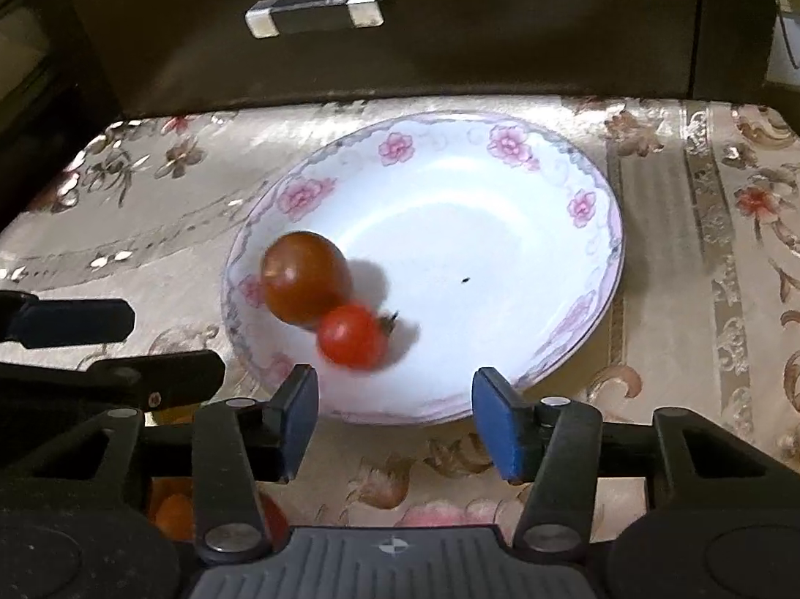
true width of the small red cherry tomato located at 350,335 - 3.0 centimetres
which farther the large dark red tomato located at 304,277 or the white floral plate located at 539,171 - the white floral plate
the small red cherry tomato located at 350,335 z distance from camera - 21.6 centimetres
